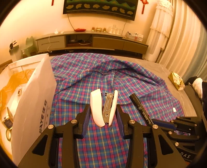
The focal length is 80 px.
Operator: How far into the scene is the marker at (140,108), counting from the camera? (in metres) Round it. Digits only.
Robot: 0.13
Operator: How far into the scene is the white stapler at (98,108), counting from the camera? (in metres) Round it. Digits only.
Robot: 0.11
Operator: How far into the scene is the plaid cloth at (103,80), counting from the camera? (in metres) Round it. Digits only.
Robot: 0.30
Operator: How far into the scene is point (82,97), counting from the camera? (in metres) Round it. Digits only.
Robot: 0.23
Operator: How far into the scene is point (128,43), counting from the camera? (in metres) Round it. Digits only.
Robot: 1.30
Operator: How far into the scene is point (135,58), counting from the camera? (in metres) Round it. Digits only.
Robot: 1.65
